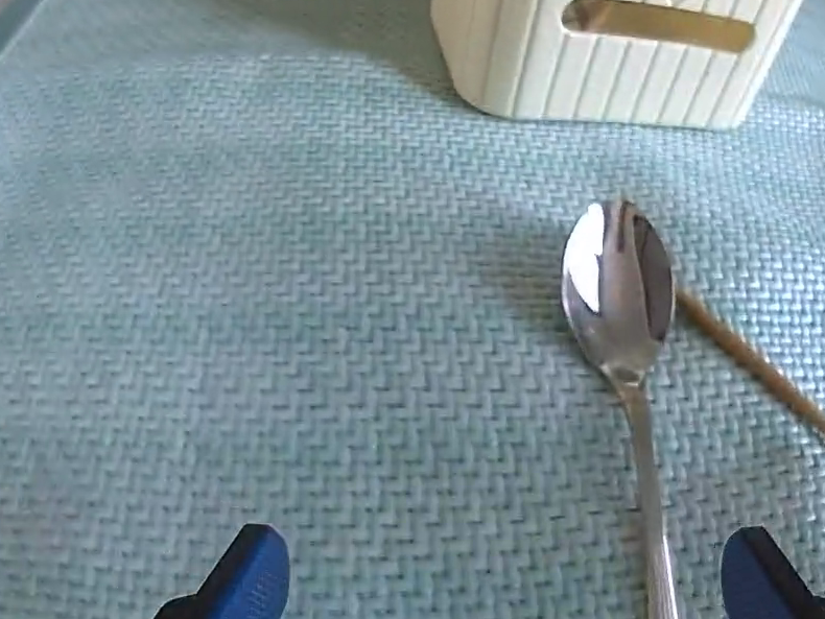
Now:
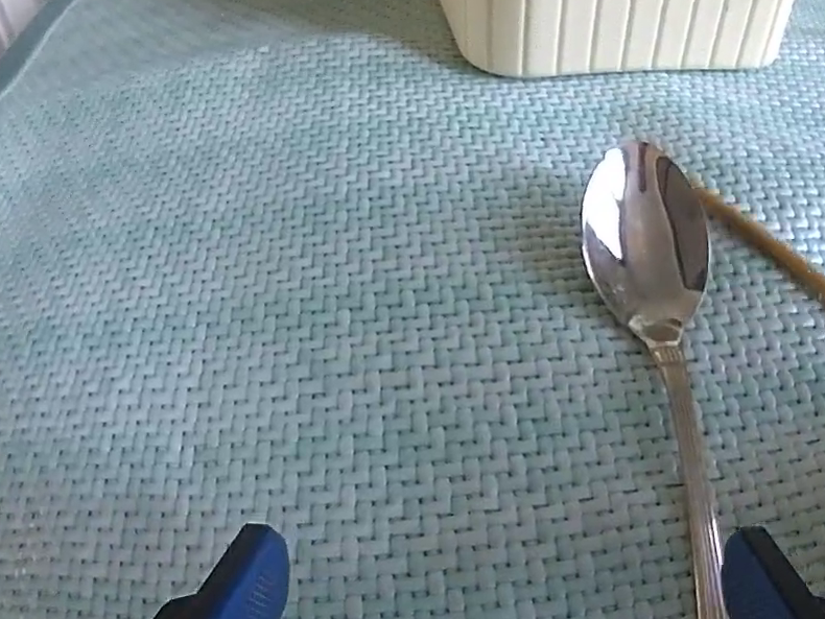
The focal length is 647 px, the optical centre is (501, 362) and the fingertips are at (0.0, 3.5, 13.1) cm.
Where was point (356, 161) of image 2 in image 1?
[353, 183]
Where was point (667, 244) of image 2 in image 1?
[639, 299]
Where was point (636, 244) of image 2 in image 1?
[612, 297]
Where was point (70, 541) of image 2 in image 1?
[71, 529]
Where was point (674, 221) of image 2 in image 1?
[646, 279]
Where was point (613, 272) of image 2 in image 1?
[587, 318]
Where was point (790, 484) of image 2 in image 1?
[731, 515]
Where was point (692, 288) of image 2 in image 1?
[657, 339]
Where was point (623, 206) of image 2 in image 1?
[602, 260]
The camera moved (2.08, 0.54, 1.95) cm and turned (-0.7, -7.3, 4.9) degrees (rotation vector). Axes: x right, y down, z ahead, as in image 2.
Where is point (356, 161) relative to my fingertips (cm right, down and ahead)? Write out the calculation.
In image 1: (353, 183)
Lens distortion: small
Without the rotation = (353, 183) rotated by (0.7, 7.3, -4.9) degrees = (423, 188)
Disparity in x = 423 − 356 = 67 px
Pixels from centre = 423 − 501 = -78 px
Depth = (focal length × move right − pixels from centre × move ahead) / disparity = (647 × 2.08 − (-78) × 1.95) / 67 = (1345.76 − (-152.1)) / 67 = 1497.86 / 67 = 22.4 cm
Right of the camera ≈ -5.3 cm
Down from the camera ≈ -7.4 cm
Offset = (right, down, depth) − fingertips = (-5.3, -7.4, 22.4) − (0.0, 3.5, 13.1) = (-5.3, -10.9, 9.3) cm
If I closed now, would that point be between the fingertips? no
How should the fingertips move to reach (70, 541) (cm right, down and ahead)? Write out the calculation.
In image 1: (71, 529)
Lens distortion: too large to triangulate
Estimated depth ≈ 14.4 cm
Right of the camera ≈ -11.9 cm
Down from the camera ≈ 4.9 cm
Offset = (right, down, depth) − fingertips = (-11.9, 4.9, 14.4) − (0.0, 3.5, 13.1) = (-11.9, 1.4, 1.3) cm
If I closed now, would that point be between the fingertips? no
